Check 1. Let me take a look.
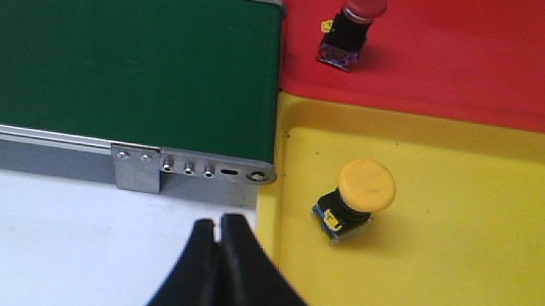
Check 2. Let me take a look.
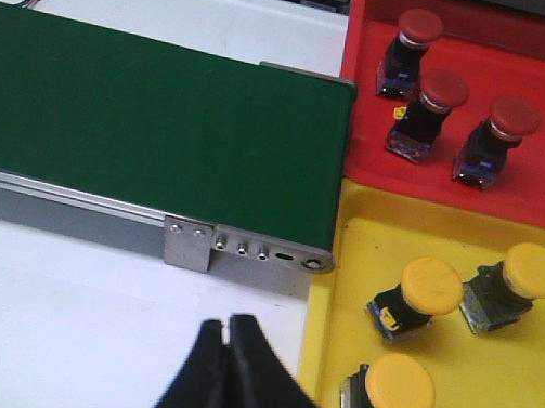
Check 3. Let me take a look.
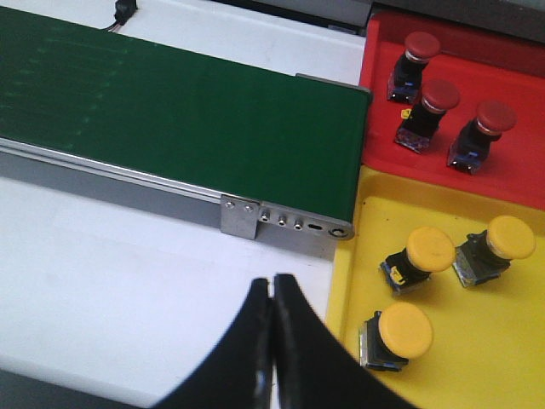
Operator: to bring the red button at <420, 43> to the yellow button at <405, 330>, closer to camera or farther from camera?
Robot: closer
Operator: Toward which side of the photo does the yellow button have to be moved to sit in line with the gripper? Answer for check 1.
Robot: left
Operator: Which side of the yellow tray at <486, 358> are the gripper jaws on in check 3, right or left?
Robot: left
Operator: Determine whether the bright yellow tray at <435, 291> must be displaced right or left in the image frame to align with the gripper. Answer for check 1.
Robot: left
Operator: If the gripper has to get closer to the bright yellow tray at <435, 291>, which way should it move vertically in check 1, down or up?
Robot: down
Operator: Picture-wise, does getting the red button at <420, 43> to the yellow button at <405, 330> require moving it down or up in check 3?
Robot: down
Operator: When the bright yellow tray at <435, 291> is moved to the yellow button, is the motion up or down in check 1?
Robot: up
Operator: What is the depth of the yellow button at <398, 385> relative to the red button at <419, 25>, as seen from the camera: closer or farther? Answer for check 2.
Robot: closer
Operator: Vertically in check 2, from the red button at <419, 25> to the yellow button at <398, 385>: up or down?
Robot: down
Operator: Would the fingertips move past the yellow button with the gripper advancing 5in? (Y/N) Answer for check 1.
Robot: N.
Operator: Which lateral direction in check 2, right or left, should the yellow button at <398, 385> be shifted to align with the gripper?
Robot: left
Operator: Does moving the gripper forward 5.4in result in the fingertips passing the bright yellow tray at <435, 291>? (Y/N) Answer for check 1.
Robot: N.
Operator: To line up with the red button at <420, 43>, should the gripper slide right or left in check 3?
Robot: right
